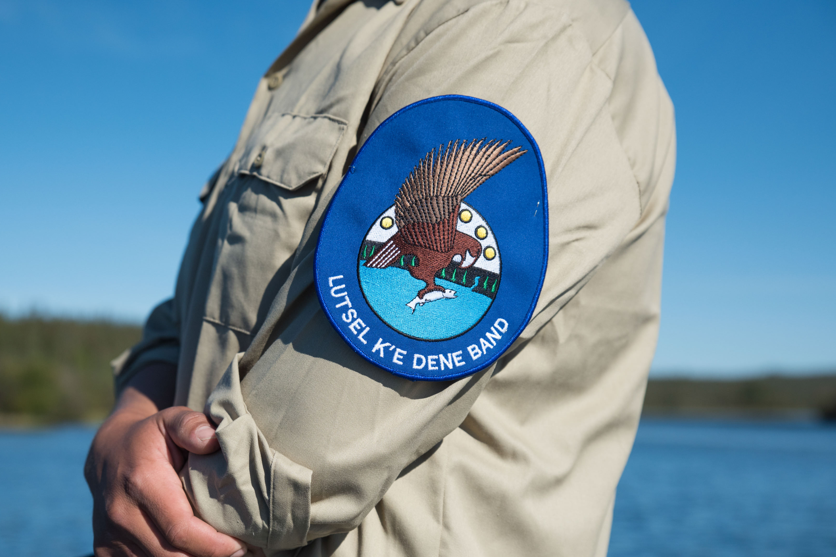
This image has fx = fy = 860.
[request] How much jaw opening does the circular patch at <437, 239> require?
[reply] It's about 116 millimetres across.
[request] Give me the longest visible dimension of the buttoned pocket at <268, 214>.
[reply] 134 millimetres.
